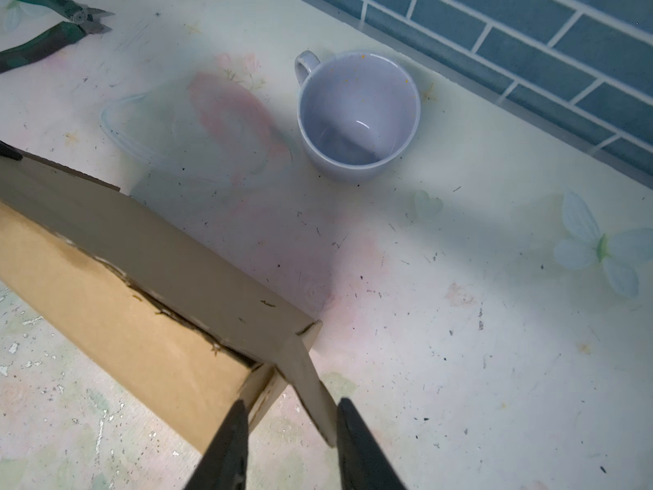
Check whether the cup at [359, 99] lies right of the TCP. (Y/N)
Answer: Y
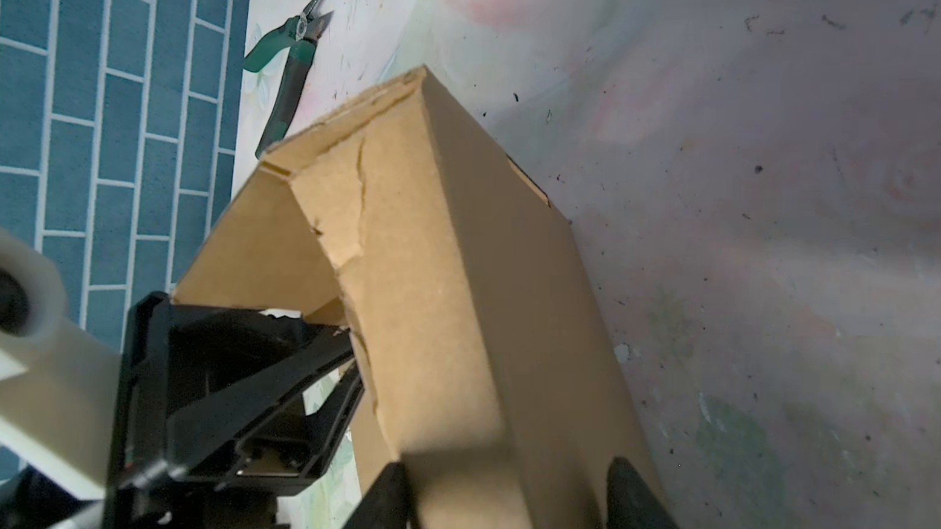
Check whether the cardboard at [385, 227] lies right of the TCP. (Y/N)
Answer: N
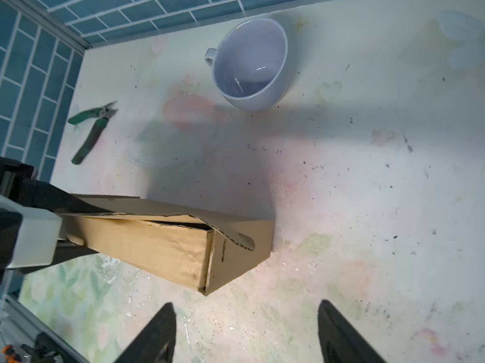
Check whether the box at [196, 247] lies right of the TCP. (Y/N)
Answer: N
